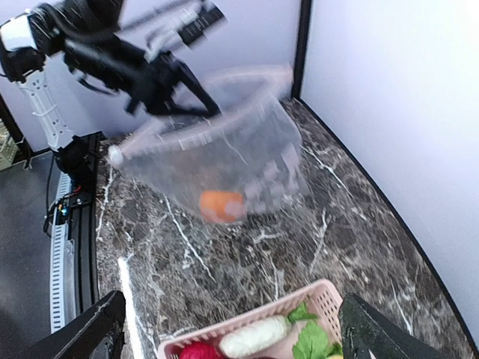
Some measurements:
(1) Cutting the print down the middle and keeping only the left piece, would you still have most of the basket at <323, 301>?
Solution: No.
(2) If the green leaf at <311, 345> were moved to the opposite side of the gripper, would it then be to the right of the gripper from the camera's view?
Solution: No.
